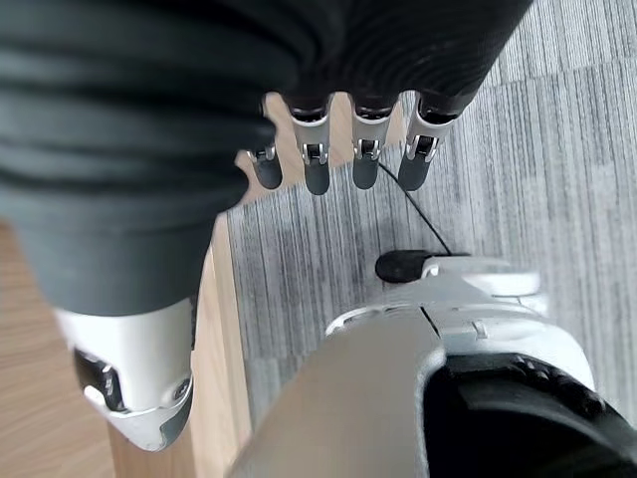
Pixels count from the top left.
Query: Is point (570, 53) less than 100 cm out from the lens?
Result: Yes.
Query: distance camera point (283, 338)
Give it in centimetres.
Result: Approximately 70.6 cm.
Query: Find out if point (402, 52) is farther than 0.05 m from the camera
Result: Yes.
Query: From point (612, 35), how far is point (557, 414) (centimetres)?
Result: Approximately 75.8 cm.
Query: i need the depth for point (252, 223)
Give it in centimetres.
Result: Approximately 72.3 cm.
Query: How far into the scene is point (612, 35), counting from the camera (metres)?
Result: Approximately 0.516 m.
